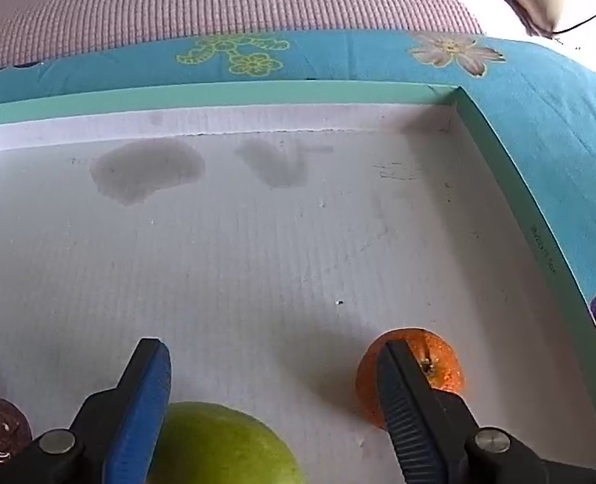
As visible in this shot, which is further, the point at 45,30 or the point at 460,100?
the point at 45,30

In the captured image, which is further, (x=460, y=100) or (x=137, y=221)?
(x=460, y=100)

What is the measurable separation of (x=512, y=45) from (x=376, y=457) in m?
0.37

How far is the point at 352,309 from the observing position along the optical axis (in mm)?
190

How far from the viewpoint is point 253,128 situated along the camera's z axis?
26.3 cm

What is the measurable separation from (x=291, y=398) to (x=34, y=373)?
100mm

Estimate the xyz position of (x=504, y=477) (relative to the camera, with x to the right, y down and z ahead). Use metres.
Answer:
(0.034, 0.038, 0.067)

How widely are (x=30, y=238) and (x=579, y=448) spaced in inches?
10.06

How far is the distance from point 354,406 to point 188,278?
0.09m

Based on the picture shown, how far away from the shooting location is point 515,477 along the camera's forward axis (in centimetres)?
6.6

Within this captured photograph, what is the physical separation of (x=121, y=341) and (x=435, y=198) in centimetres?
16.2

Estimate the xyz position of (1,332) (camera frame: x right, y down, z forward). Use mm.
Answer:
(-123, 39, 172)

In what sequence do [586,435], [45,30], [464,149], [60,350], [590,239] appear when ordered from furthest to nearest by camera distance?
[45,30] > [464,149] > [590,239] > [60,350] > [586,435]

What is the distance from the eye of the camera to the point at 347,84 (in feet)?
0.82

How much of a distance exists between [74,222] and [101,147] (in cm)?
5.8

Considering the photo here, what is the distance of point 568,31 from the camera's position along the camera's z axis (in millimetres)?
419

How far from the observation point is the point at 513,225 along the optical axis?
0.21 meters

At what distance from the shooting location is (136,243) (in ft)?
0.68

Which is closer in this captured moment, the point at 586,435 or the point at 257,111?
the point at 586,435

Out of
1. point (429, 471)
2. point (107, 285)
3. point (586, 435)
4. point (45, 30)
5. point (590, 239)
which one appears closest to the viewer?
point (429, 471)

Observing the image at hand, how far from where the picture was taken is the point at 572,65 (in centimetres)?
35.9

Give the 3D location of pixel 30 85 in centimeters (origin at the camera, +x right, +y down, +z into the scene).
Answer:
(-19.7, -11.5, 30.2)

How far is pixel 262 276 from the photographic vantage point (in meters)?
0.20
